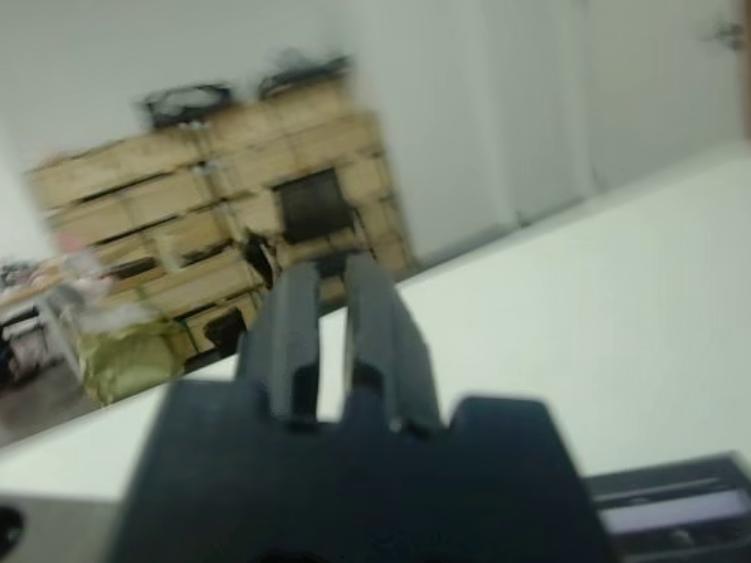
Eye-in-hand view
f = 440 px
How wide should I open the fingers to get around the box located at x=169, y=196? approximately 21 cm
How much does the box located at x=169, y=196 measure along its longest side? approximately 46 cm
From this vantage point, how far off is the box located at x=169, y=196? approximately 249 cm
